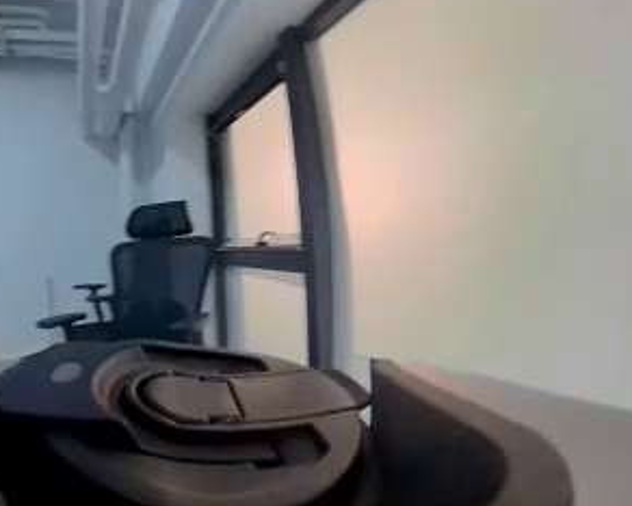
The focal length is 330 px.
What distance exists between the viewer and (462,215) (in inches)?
34.67

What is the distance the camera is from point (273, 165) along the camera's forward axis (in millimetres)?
1508

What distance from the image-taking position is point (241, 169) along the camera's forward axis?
176.6 centimetres

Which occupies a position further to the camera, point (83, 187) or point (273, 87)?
point (83, 187)

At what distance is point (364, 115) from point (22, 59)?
3036mm

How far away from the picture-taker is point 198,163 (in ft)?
6.26

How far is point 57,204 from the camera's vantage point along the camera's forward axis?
2.14 metres

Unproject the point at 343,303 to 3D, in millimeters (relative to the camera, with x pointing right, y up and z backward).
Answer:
(100, -183, -1235)

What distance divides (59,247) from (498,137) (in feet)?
9.60

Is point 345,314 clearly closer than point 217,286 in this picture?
Yes

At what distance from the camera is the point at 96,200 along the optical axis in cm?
234.3

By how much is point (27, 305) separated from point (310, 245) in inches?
98.53

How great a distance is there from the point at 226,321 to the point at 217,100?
134.2cm

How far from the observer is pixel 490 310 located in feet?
2.77

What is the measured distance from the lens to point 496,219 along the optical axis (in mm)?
812

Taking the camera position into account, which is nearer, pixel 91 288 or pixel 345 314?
pixel 345 314

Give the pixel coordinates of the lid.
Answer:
[204,405]

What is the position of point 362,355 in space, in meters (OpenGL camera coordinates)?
(0.171, -0.358, -1.196)
